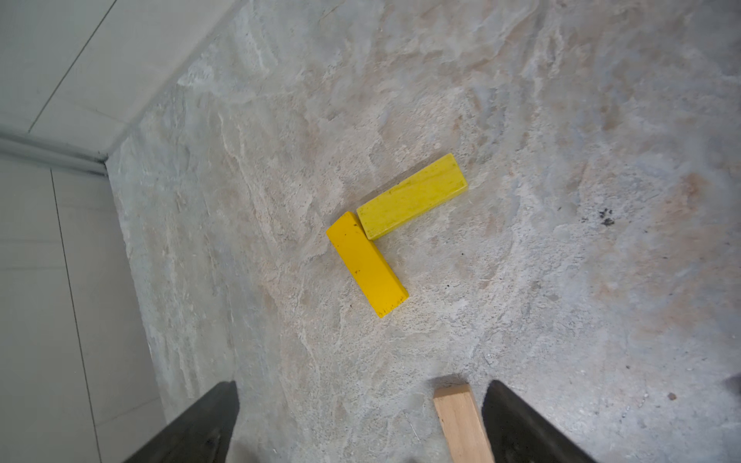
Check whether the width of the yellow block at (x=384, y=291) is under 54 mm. yes
